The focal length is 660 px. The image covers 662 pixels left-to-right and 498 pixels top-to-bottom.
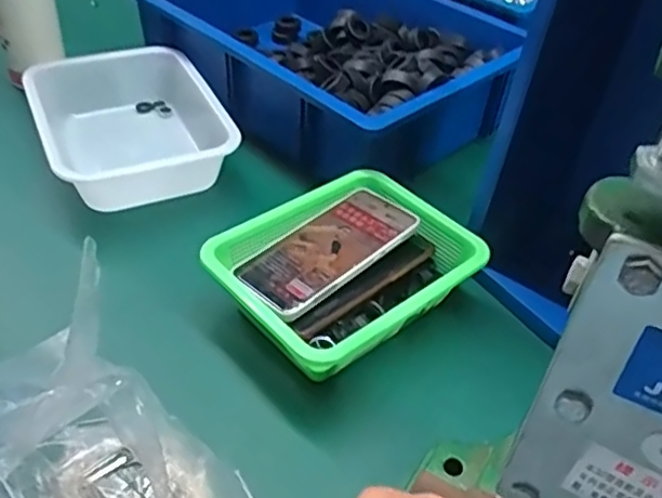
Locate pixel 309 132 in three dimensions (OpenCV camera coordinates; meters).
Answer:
(-0.022, -0.120, 0.681)

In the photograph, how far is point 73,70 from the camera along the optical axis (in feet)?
2.518

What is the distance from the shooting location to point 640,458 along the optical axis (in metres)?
0.205

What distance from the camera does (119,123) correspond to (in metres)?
0.790

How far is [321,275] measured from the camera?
0.543 m

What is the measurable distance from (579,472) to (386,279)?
0.344m

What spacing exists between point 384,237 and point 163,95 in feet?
1.299

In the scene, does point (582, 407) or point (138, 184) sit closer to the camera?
point (582, 407)

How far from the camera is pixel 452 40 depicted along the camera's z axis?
2.710ft

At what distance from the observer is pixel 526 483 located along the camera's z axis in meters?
0.241

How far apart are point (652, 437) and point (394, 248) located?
1.289 feet

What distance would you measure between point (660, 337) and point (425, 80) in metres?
0.527

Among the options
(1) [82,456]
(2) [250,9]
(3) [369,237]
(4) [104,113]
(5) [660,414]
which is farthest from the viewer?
(2) [250,9]

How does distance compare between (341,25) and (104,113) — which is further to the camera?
(341,25)

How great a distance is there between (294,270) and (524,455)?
0.339 metres

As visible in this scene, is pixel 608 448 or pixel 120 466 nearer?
pixel 608 448

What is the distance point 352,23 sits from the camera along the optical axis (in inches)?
34.83

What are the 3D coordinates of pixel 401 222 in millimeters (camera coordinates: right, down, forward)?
(64, -24, 600)

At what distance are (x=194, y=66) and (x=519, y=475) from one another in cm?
67.3

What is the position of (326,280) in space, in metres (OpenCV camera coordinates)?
(-0.004, 0.026, 0.539)

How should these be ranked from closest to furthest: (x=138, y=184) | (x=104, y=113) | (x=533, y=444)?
(x=533, y=444) → (x=138, y=184) → (x=104, y=113)

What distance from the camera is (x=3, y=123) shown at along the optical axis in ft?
3.706

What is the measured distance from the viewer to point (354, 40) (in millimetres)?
887
